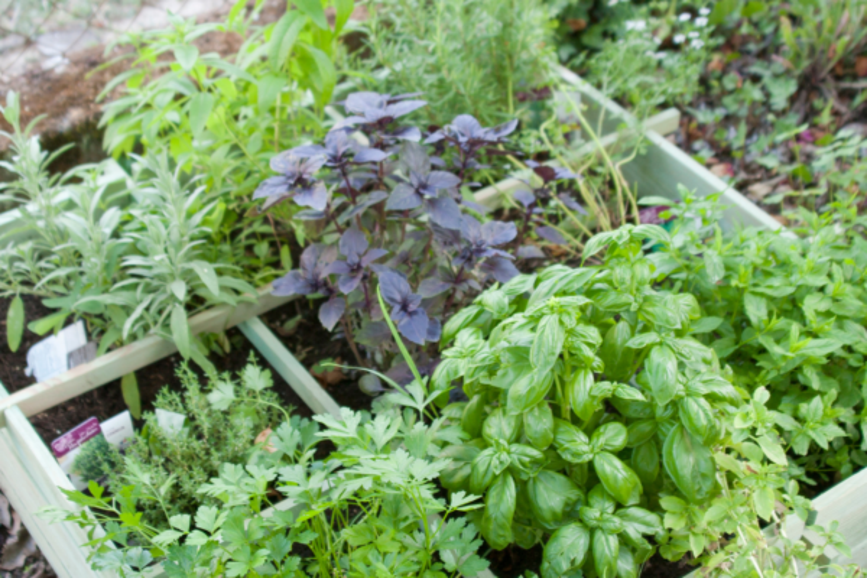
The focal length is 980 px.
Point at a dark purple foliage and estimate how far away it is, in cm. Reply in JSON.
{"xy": [405, 223], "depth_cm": 121.8}
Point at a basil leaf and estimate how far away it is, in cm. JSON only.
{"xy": [499, 512], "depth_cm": 92.5}
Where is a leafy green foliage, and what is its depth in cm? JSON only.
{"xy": [203, 438], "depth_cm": 121.5}
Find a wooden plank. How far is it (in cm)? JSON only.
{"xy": [668, 164], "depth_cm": 148.8}
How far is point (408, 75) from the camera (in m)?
1.438
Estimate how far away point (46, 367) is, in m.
1.261
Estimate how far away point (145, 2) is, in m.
1.849
